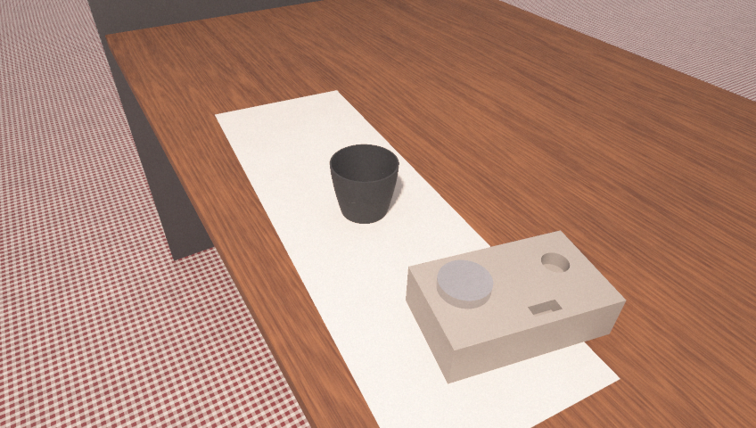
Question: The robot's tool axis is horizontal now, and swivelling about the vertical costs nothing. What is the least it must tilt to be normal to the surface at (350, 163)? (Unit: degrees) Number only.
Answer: 8

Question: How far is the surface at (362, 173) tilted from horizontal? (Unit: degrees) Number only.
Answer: 79

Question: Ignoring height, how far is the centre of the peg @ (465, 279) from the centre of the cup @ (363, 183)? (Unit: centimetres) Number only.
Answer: 19.7

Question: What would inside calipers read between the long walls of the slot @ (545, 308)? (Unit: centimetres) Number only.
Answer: 1.2

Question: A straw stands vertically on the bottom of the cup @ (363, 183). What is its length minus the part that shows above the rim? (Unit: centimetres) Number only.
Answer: 6.3

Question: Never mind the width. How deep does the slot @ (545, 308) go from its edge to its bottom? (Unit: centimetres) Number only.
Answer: 1.4

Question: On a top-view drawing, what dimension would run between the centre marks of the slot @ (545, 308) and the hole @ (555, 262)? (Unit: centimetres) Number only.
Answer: 6.2

